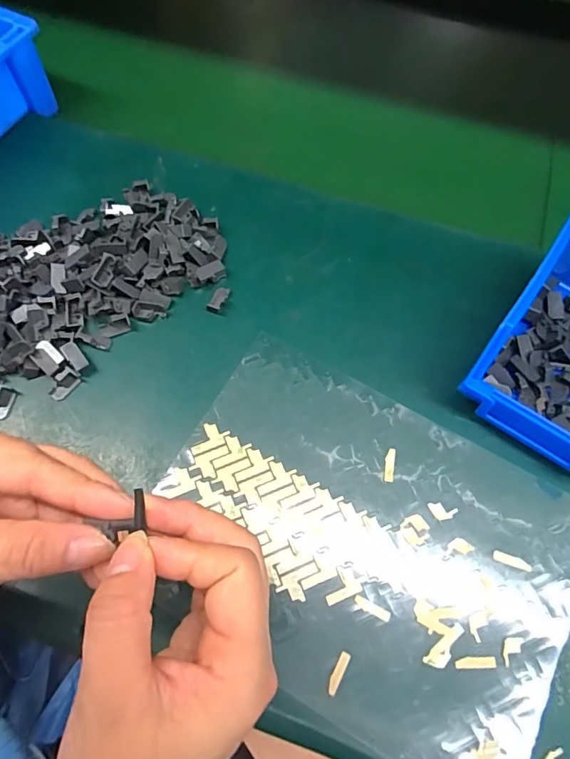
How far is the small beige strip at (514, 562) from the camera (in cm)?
29.1
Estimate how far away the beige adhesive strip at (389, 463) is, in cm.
31.0
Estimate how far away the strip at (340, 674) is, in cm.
26.7
